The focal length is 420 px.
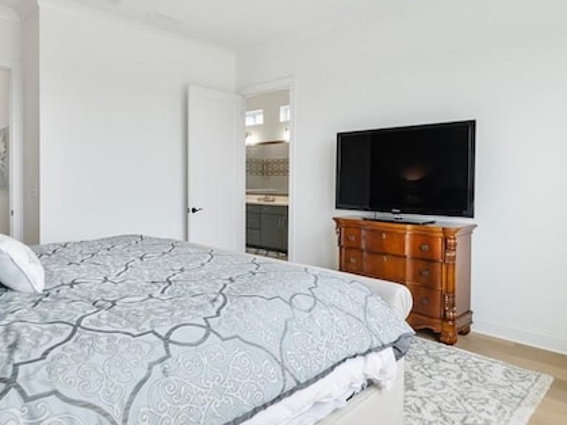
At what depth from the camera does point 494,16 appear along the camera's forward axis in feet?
10.4

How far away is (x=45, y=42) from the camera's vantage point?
3.28 metres

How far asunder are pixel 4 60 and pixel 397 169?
351 centimetres

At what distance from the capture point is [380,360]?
1.62 meters

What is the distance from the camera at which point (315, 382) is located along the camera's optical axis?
52.4 inches

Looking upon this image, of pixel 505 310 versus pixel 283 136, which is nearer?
pixel 505 310

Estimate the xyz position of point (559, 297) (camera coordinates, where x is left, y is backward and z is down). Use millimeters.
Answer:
(-1870, -3072, 565)

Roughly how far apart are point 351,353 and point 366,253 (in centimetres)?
207

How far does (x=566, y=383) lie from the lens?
263cm

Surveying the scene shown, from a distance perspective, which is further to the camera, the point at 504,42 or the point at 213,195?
the point at 213,195

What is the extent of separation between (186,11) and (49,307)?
3.20 m

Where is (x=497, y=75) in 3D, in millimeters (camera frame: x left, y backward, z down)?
(-1574, -3197, -1026)

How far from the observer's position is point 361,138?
3.70 m

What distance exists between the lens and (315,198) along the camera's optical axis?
4.34 m

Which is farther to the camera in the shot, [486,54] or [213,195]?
[213,195]

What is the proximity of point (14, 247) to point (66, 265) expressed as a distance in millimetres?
386

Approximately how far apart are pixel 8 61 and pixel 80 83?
67 centimetres

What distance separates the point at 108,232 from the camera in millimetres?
3832

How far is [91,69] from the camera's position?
3.60m

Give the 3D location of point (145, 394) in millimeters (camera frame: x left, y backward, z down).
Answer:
(308, -940, 400)

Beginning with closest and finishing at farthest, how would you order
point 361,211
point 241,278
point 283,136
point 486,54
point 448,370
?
1. point 241,278
2. point 448,370
3. point 486,54
4. point 361,211
5. point 283,136

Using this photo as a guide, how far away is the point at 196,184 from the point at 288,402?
134 inches

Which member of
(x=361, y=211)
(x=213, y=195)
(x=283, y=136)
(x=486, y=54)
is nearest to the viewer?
(x=486, y=54)
